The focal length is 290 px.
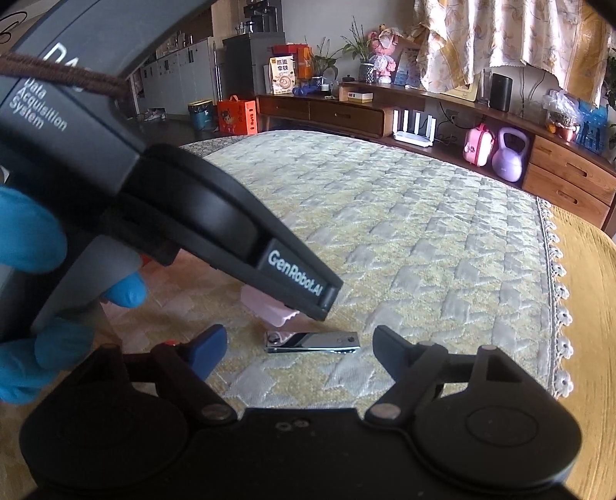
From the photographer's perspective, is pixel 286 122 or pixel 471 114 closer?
pixel 471 114

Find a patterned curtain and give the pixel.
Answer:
[501,39]

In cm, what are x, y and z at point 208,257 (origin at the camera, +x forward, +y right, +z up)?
(6.5, -2.2, 0.1)

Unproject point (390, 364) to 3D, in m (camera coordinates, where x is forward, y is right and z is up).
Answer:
(0.105, 0.035, -0.040)

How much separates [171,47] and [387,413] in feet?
14.825

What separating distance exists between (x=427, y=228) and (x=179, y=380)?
10.16 inches

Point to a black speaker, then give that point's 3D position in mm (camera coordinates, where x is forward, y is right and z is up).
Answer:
[503,92], at (1046, 1074, 907)

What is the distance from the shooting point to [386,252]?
9.34 inches

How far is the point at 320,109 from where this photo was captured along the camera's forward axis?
171.5cm

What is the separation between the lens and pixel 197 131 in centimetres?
253.8

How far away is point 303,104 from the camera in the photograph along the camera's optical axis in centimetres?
178.4

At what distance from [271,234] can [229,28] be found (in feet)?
10.222

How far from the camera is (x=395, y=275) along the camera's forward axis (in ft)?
0.709

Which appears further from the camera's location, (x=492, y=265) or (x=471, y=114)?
(x=471, y=114)

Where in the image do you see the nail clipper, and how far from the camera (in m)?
(313, 342), 0.166 m

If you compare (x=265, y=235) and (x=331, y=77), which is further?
(x=331, y=77)

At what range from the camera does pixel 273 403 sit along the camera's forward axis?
0.143 metres

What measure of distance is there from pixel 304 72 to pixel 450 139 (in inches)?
48.68

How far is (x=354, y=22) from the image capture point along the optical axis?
1.445 m

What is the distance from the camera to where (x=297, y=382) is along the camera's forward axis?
0.500ft
